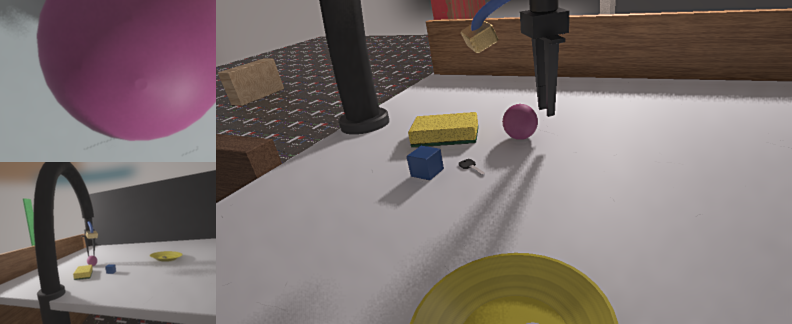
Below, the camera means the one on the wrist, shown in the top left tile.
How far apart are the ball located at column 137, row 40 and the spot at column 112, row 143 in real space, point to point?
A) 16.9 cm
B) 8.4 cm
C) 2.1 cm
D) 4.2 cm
B
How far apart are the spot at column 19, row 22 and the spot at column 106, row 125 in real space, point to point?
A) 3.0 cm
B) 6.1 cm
B
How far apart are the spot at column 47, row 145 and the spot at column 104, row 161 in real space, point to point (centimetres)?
2.3 cm
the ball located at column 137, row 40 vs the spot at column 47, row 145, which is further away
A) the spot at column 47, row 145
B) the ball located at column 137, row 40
A
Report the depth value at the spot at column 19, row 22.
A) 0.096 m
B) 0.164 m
B
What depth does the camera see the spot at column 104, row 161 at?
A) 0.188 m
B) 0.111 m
A
